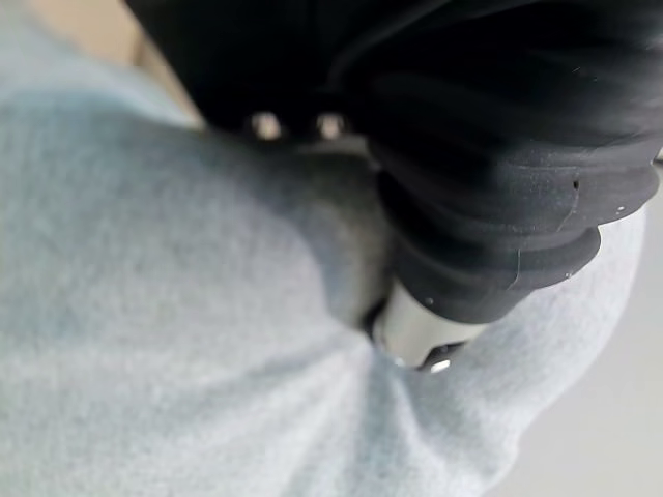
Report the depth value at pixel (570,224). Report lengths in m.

Close to 0.061 metres.

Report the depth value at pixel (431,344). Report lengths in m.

Close to 0.085 metres.

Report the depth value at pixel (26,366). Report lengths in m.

Close to 0.070 metres.

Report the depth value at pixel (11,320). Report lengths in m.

Close to 0.071 metres.

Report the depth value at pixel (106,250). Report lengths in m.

Close to 0.073 metres.

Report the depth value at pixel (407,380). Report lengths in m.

Close to 0.104 metres.

